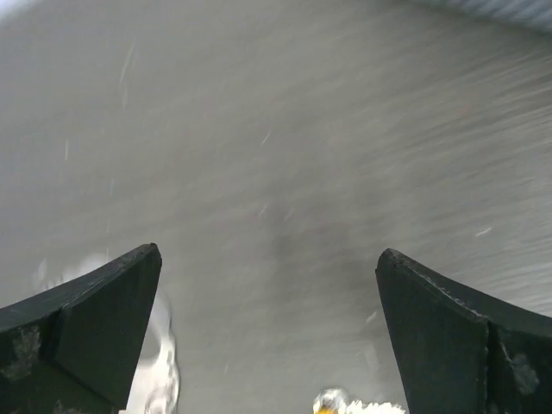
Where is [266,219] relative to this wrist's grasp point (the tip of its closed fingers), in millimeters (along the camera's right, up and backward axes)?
(-3, 10, -134)

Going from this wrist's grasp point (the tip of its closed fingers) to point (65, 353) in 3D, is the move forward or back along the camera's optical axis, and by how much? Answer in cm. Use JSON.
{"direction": "back", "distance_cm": 6.7}

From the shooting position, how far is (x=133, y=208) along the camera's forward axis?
0.333 m

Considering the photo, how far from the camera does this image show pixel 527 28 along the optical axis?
0.768 feet

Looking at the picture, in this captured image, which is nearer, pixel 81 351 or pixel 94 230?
pixel 81 351

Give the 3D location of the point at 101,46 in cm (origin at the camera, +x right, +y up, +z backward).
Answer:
(-18.3, 16.9, -38.9)

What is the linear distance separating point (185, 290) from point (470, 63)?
265mm

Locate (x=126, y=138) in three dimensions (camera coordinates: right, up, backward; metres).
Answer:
(-0.142, 0.065, -0.352)

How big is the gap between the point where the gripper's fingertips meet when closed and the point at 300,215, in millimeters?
128

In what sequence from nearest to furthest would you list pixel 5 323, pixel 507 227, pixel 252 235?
1. pixel 5 323
2. pixel 507 227
3. pixel 252 235

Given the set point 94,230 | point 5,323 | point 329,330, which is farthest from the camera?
point 94,230

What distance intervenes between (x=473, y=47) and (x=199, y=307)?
0.271 m

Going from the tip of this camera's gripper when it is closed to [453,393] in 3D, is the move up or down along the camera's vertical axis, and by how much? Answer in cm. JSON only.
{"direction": "down", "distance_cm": 2.5}

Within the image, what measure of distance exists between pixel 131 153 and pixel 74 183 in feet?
0.238

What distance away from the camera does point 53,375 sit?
0.257 ft

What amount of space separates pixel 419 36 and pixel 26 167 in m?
0.402

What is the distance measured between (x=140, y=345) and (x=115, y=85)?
31.4cm

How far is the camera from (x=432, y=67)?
259 millimetres

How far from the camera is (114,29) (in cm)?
38.6

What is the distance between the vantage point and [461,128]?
0.804 ft

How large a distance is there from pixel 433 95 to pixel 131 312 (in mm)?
233

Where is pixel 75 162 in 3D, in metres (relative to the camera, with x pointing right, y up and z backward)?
(-0.201, 0.044, -0.371)

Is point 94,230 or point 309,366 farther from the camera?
point 94,230

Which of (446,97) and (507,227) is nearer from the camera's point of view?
(507,227)

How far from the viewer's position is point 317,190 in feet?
0.896

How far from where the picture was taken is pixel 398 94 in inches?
10.41

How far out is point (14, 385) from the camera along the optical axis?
0.066 m
